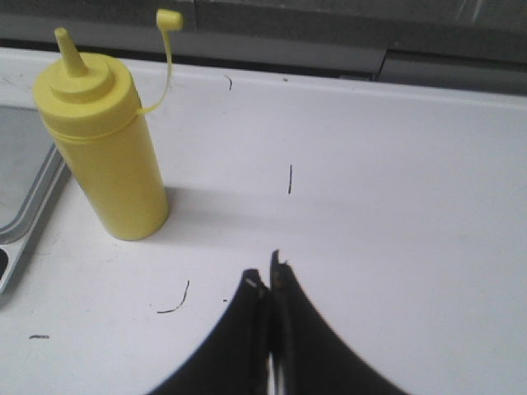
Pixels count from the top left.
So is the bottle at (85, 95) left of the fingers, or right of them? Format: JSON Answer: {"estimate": "left"}
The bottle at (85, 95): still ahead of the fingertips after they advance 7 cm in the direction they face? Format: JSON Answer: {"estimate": true}
